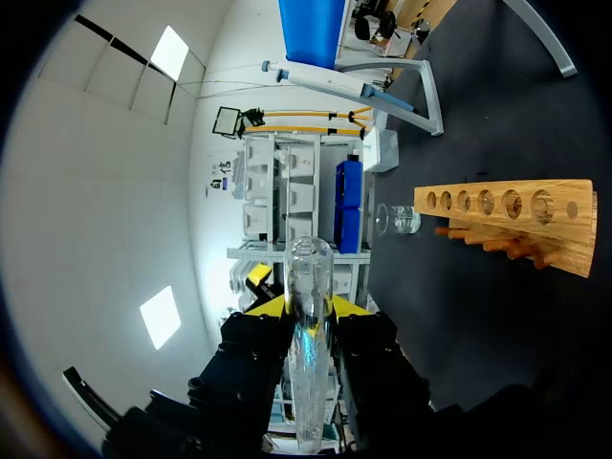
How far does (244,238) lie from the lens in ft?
7.931

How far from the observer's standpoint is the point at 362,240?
2.222 meters

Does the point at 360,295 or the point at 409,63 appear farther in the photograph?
the point at 360,295

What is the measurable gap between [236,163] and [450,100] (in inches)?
95.02

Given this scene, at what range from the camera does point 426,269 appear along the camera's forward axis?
0.341 metres

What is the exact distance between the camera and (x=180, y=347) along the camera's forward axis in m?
1.905

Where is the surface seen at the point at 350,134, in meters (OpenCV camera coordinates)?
(0.350, -0.773, 1.616)

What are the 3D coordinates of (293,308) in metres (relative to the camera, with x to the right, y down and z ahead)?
(-0.009, 0.046, 0.101)

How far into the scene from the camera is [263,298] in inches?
12.40

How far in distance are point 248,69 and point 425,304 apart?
10.249 ft

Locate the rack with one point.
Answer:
(507,215)

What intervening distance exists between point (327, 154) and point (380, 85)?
1.225m

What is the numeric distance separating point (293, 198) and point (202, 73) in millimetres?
2519

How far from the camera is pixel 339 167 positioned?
2086mm

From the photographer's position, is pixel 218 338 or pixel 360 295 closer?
pixel 360 295

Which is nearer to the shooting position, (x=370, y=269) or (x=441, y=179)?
(x=441, y=179)

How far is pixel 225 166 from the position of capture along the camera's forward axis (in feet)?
7.564

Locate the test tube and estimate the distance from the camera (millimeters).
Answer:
[311,335], 101 millimeters

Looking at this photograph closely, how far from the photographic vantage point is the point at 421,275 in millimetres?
361
